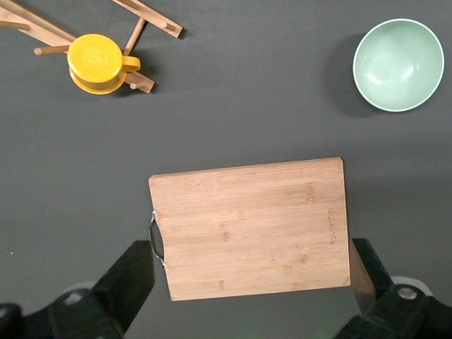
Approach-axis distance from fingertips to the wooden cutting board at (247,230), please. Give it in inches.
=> It's 16.3in.
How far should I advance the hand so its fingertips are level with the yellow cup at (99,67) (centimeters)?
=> Around 29.6cm to go.
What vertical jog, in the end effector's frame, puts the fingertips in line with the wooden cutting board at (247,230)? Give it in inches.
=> Move 5.7in down.
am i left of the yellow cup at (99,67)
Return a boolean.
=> False
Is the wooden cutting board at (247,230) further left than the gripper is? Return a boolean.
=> True
